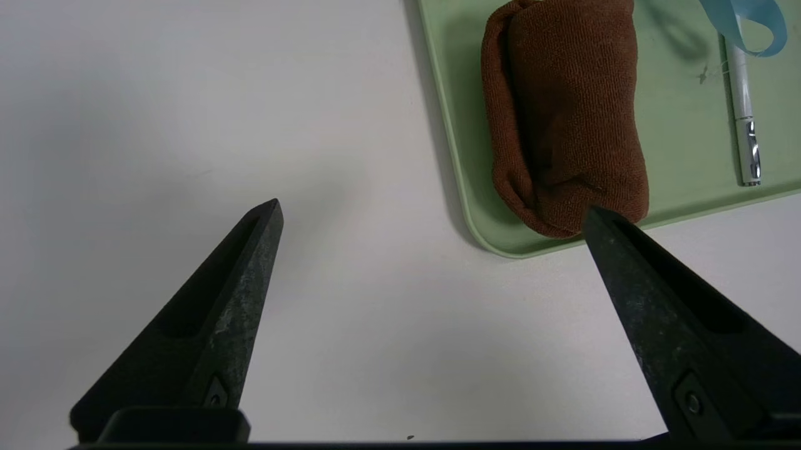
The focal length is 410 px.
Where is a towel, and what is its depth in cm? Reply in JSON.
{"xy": [567, 118], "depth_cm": 20.1}
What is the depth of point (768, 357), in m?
0.070
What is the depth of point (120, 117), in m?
0.233
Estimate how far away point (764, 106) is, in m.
0.283
